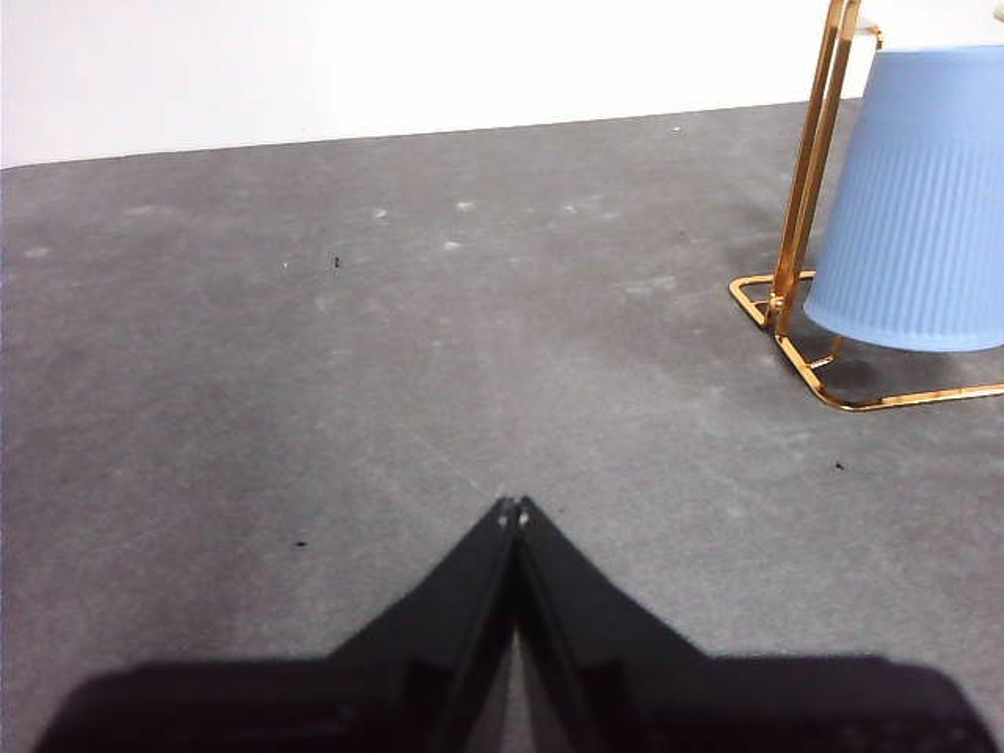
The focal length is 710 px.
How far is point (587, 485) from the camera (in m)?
0.291
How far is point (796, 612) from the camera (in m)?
0.240
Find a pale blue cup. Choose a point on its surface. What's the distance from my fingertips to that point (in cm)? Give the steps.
Where the fingertips would meet: pixel (513, 521), depth ~ 13.3 cm
Pale blue cup: pixel (912, 259), depth ~ 27.1 cm
Forward = object depth - fingertip depth = 27.1 - 13.3 = 13.8 cm
Right of the fingertips ~ 15.1 cm
Down from the fingertips ~ -7.1 cm
Straight-line distance = sqrt(forward**2 + right**2 + down**2) = sqrt(13.8**2 + 15.1**2 + (-7.1)**2) = 21.7 cm
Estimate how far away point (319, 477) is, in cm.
29.9
